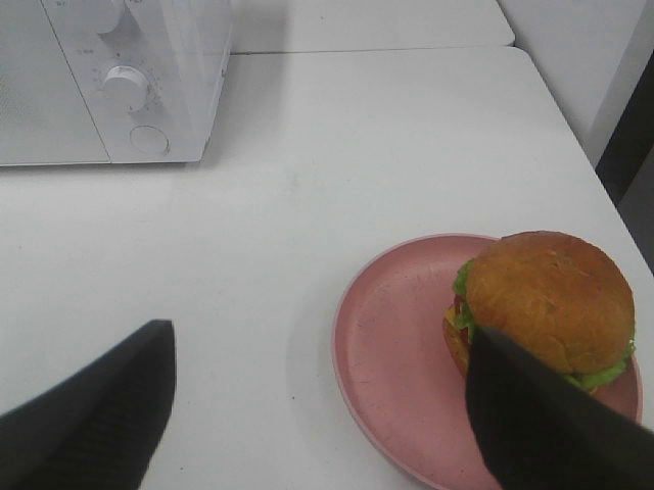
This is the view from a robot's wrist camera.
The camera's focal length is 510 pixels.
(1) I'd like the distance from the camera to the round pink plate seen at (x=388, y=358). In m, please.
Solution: About 0.378 meters
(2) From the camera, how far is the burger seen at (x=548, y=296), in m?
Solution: About 0.302 meters
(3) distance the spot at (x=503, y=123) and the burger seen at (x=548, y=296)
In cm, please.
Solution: About 32.7 centimeters
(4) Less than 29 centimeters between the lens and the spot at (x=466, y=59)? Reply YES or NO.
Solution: NO
